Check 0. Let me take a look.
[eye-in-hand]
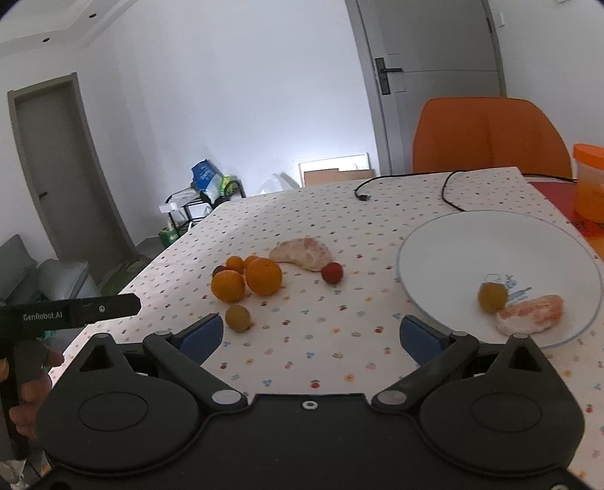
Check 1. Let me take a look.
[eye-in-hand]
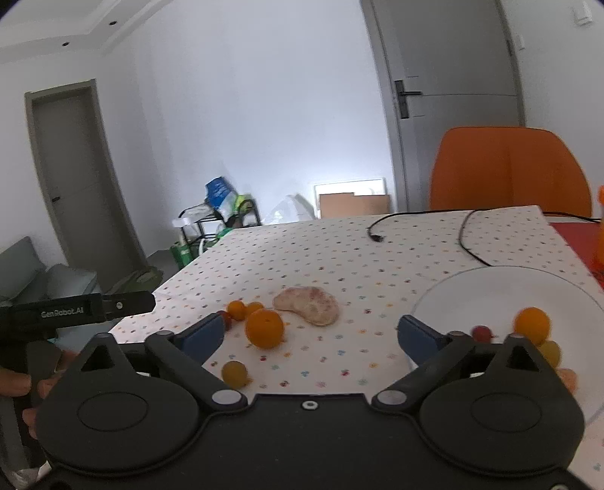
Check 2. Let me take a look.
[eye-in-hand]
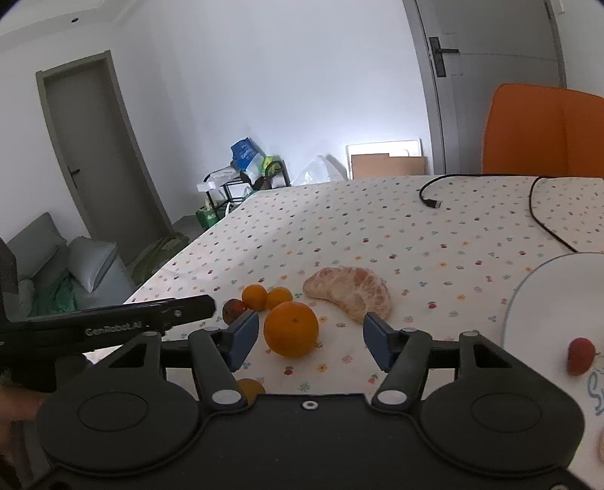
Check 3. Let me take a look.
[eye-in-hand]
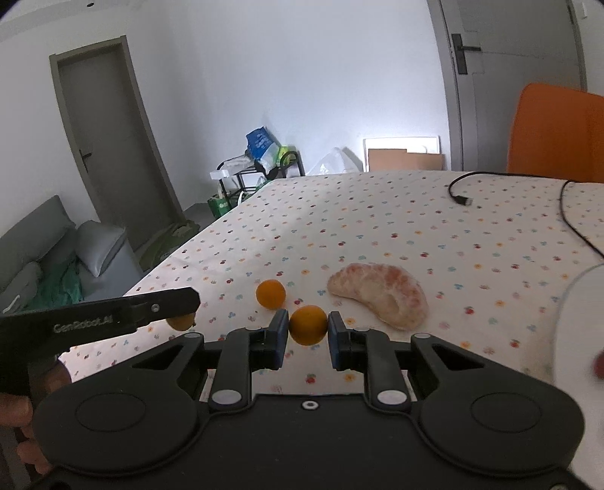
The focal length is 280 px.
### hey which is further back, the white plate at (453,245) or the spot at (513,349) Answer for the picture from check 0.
Between the spot at (513,349) and the white plate at (453,245), the one that lies farther from the camera is the white plate at (453,245).

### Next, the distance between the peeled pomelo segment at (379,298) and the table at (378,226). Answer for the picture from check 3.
distance from the peeled pomelo segment at (379,298) to the table at (378,226) is roughly 0.128 m

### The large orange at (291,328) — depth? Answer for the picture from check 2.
The large orange at (291,328) sits 0.201 m from the camera.

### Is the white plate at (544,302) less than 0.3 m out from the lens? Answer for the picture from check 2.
yes

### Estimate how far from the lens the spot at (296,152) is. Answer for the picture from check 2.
The spot at (296,152) has a depth from the camera of 1.859 m.

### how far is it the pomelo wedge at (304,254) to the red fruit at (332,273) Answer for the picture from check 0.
The pomelo wedge at (304,254) and the red fruit at (332,273) are 0.063 m apart.

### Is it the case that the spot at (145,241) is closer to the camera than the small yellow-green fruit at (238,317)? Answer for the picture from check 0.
no

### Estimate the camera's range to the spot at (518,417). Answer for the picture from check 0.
Relative to the camera, the spot at (518,417) sits at a depth of 0.039 m.

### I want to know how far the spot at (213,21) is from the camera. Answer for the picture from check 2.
From the lens, the spot at (213,21) is about 1.443 m away.

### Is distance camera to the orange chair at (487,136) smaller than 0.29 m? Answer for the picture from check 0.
no

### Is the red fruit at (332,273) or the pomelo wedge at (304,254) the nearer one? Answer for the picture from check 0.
When the red fruit at (332,273) and the pomelo wedge at (304,254) are compared by distance to the camera, the closer is the red fruit.

